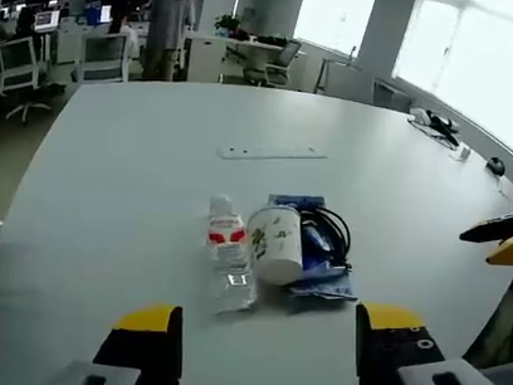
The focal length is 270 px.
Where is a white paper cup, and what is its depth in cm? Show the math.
Location: (274, 225)
Opposite edges: (273, 207), (277, 285)
Size in the image = √((277 - 273)² + (285 - 207)²) = 78 px
Physical size ≈ 9.6 cm
Distance = focal length × physical size / size in the image = 270 × 9.6 / 78 = 33.2 cm
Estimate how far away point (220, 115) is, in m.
0.773
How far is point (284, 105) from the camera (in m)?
1.004
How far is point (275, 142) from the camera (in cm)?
69.6
